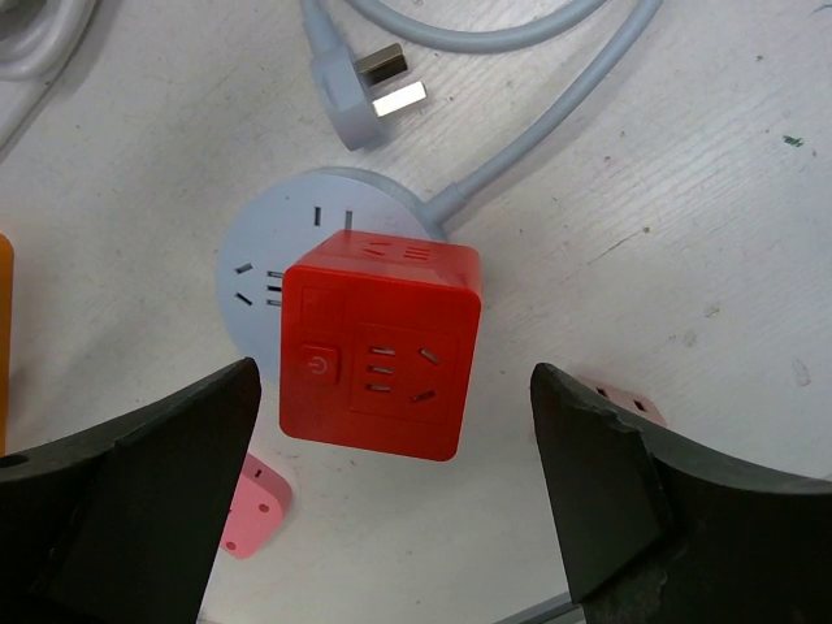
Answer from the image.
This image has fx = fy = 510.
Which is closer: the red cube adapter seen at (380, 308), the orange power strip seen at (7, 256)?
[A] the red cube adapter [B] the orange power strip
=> [A]
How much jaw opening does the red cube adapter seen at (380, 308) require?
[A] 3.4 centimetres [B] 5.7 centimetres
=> [B]
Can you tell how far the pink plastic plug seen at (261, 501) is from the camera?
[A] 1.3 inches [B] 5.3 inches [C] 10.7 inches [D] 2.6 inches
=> [C]
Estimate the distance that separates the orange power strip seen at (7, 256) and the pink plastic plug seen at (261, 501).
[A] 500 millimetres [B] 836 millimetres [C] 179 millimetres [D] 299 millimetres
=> [C]
